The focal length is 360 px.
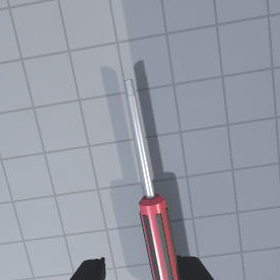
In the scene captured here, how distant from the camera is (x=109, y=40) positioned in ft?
0.754

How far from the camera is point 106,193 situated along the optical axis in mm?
250

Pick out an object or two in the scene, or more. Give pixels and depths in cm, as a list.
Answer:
- screwdriver [153,214]: 23.1 cm

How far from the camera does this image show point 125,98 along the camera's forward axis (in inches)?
9.30

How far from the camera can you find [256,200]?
24.4 centimetres

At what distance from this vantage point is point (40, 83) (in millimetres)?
238
